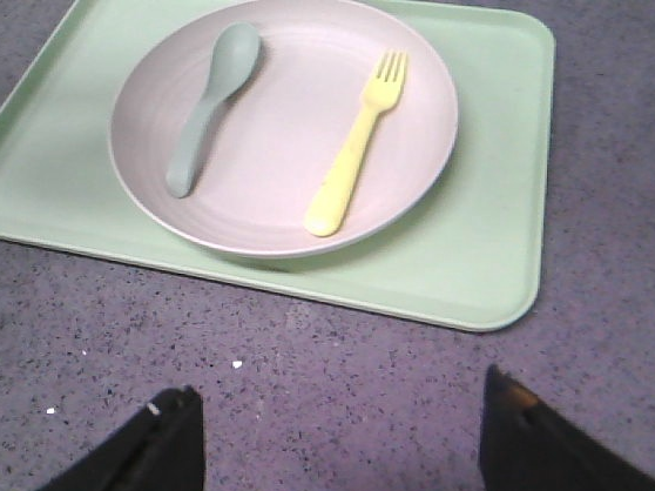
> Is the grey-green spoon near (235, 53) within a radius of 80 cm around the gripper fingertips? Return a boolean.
True
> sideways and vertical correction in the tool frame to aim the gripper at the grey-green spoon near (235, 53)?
7.4 cm to the left, 6.9 cm up
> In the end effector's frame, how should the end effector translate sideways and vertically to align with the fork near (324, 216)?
0.7 cm to the left, 2.3 cm down
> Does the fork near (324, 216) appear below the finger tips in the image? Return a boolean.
False
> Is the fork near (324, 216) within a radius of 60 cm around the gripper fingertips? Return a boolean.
True
